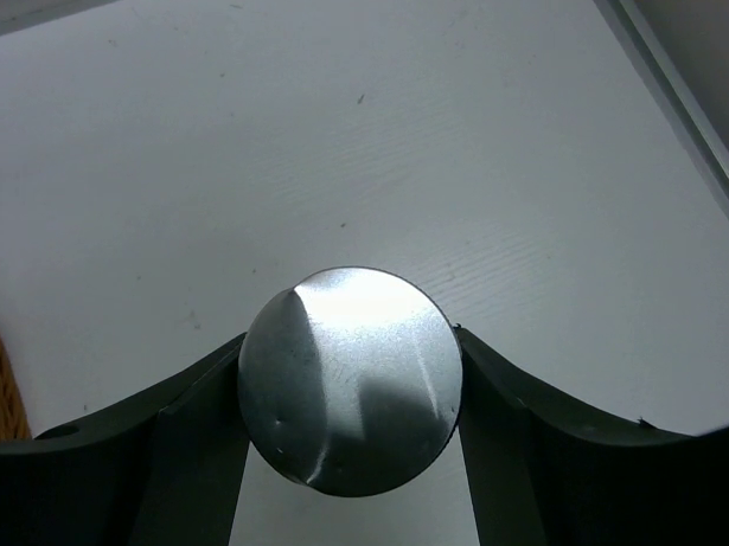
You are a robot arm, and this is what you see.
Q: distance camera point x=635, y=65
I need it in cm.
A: The depth is 32.7 centimetres.
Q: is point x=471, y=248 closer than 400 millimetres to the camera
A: Yes
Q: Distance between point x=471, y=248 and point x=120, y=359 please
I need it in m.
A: About 0.220 metres, straight-line.
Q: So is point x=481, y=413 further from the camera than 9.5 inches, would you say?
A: No
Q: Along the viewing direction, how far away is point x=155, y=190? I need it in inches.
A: 11.8 inches.
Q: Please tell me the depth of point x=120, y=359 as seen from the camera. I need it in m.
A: 0.271 metres.
